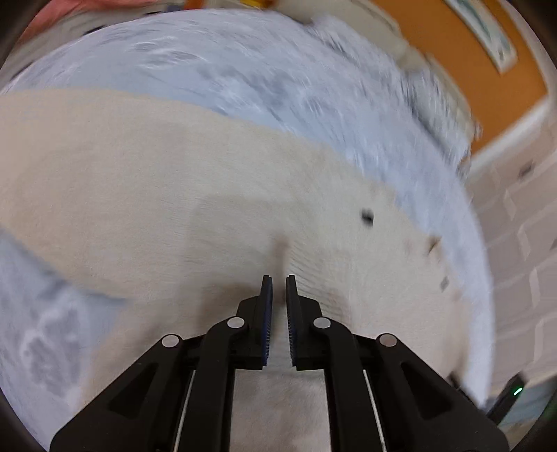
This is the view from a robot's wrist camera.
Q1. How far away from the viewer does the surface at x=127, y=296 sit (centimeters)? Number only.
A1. 8.9

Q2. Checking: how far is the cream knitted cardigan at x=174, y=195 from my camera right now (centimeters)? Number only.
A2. 12.6

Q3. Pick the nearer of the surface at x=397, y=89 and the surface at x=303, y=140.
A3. surface at x=303, y=140

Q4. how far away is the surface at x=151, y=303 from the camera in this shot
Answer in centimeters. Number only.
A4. 9.6

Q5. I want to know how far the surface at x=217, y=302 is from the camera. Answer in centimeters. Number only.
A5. 11.5

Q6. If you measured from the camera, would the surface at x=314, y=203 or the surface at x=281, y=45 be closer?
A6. surface at x=314, y=203

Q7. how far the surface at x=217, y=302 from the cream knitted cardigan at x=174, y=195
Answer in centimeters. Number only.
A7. 7.2

